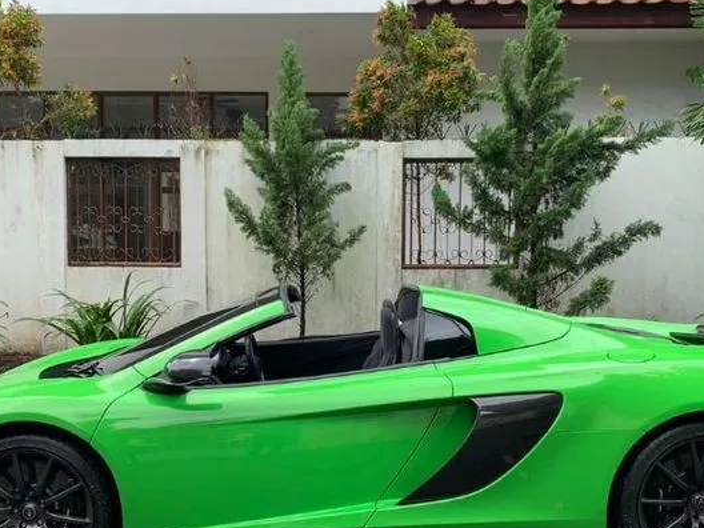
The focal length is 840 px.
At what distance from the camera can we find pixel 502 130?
6.60 metres

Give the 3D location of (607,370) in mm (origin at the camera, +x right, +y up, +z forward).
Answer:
(1079, -449, 3551)

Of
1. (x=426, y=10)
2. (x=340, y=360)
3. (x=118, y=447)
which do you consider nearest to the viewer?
(x=118, y=447)

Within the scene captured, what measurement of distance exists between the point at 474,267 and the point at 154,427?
4734mm

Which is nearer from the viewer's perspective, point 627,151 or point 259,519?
point 259,519

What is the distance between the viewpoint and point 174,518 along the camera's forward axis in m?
3.42

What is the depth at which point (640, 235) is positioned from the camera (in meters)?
6.87

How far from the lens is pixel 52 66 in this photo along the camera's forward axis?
36.1ft

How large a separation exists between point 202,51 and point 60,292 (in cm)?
413

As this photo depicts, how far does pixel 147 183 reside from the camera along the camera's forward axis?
781 cm

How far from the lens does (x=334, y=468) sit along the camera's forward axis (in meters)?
3.43

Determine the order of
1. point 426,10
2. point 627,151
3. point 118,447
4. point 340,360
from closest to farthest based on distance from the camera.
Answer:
point 118,447 < point 340,360 < point 627,151 < point 426,10

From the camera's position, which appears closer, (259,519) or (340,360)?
(259,519)

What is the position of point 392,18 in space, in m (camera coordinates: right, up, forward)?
(0.36, 2.17, 7.53)

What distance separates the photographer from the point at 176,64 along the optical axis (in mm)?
10862

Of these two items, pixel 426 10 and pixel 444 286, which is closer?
pixel 444 286

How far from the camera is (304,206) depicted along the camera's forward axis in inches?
285

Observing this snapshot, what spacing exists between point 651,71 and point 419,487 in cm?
859

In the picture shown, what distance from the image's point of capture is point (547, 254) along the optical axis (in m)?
6.85

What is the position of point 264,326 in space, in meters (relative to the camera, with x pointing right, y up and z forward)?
(-0.39, -0.28, 3.74)

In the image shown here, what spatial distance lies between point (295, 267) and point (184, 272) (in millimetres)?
1219

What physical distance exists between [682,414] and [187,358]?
2.06 meters

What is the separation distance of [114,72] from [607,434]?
30.0 ft
